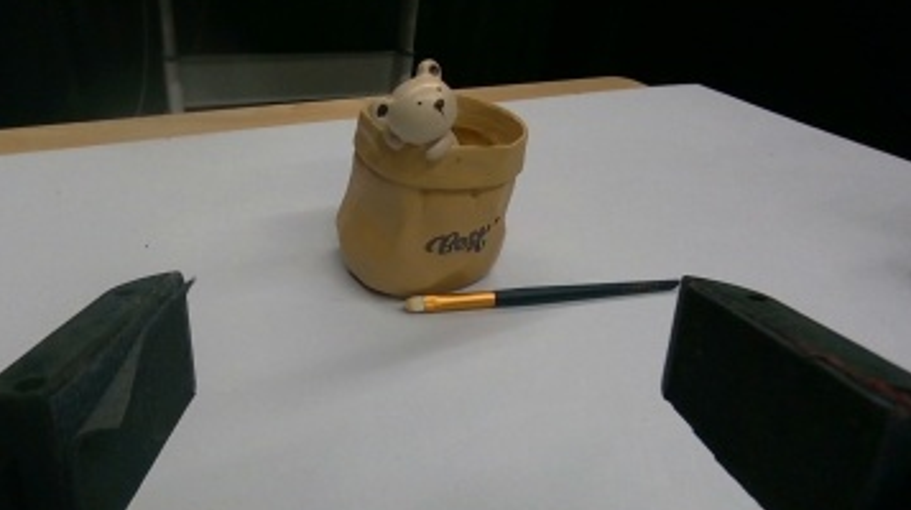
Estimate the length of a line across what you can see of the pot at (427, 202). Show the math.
Actual span ≈ 7.5 cm
Edges: (350, 179), (507, 213)
Span in the image = √((507 - 350)² + (213 - 179)²) = 161 px
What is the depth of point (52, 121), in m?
1.50
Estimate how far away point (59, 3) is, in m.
1.39
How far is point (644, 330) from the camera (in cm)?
26.2
